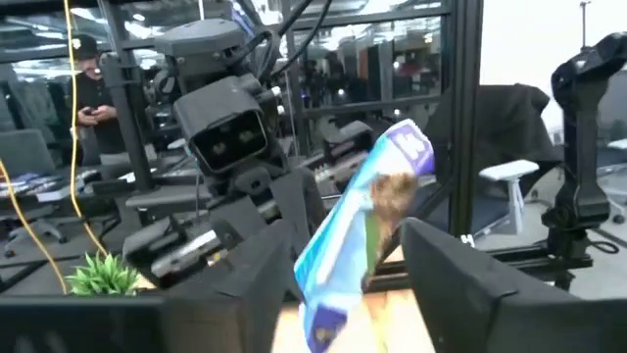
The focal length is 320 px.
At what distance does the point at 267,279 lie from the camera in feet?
0.214

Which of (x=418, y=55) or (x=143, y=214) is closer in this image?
(x=143, y=214)

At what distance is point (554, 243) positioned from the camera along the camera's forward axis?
2.196 ft

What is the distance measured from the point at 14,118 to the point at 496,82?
163.87 inches

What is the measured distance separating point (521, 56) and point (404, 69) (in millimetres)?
1269

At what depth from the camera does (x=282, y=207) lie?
0.208 metres

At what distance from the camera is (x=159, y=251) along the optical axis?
210 millimetres

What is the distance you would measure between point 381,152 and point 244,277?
3.80 inches

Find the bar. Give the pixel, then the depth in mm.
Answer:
[371, 230], 142 mm

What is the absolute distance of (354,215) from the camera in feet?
0.462

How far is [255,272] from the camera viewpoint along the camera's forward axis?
0.068 metres

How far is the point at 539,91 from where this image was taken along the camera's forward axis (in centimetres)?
151.4

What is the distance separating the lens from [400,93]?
3461 millimetres

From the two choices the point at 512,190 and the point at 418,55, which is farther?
the point at 418,55

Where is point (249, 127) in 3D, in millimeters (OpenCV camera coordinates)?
(-43, -34, 206)

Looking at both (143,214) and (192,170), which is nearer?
(143,214)

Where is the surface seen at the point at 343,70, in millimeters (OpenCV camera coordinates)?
(290, -1168, 3378)
